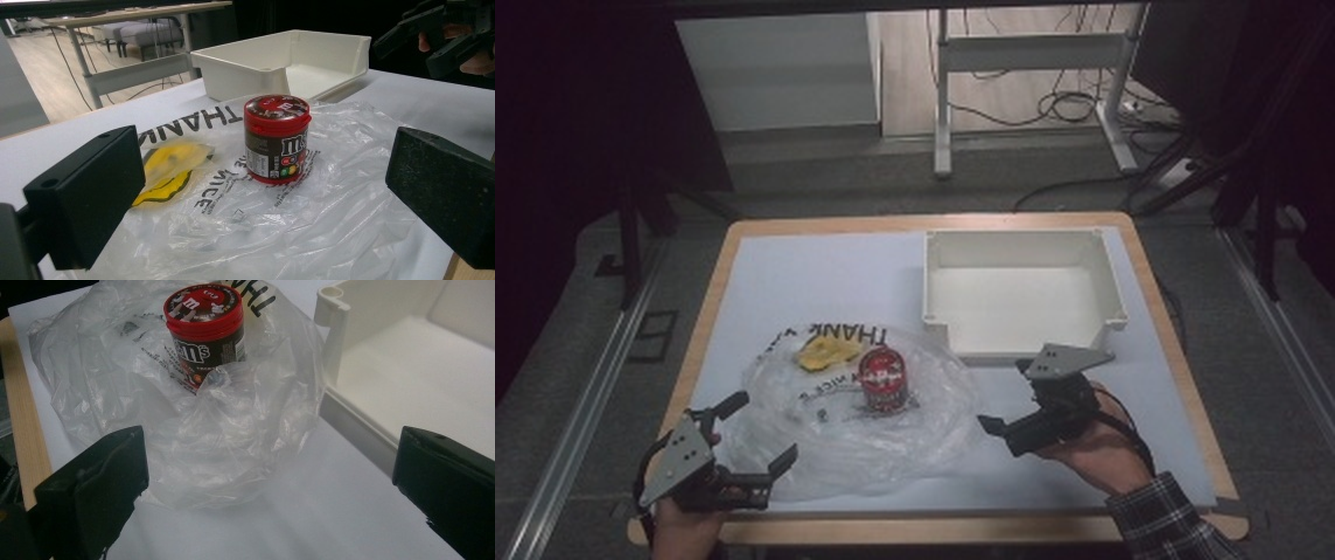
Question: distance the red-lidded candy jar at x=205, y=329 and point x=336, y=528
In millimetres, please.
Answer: 169 millimetres

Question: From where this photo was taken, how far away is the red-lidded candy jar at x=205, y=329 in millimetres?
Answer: 192 millimetres

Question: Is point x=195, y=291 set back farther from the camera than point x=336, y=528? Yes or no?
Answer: yes

